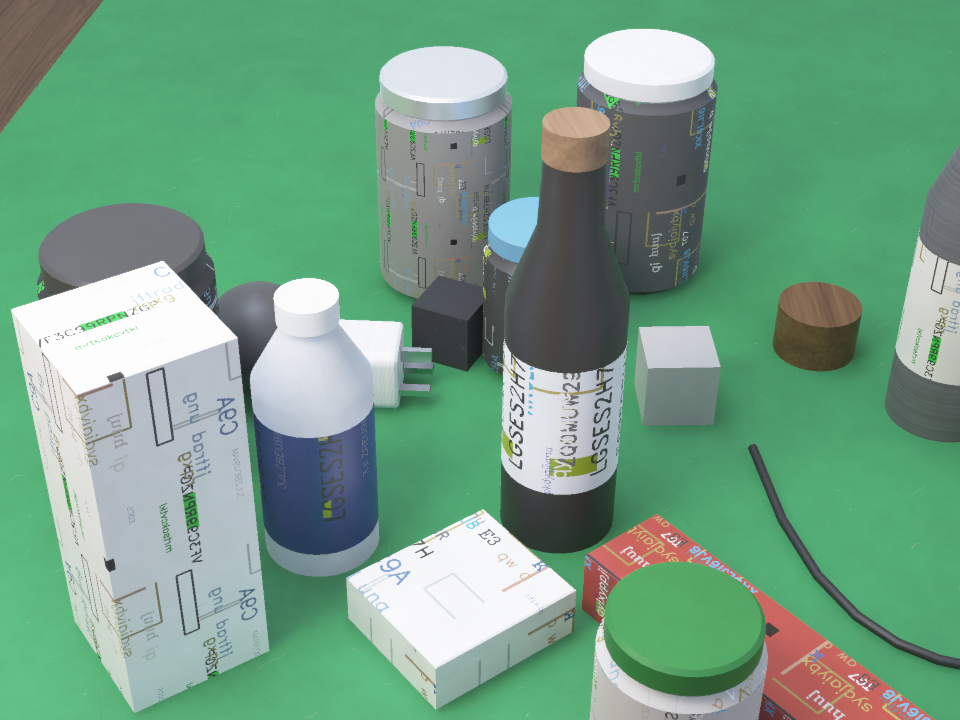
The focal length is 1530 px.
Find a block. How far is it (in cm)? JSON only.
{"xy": [676, 375], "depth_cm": 85.4}
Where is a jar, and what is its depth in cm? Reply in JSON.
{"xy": [440, 163], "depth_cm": 90.9}
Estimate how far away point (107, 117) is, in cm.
118.2
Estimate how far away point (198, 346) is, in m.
0.616
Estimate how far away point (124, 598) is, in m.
0.658
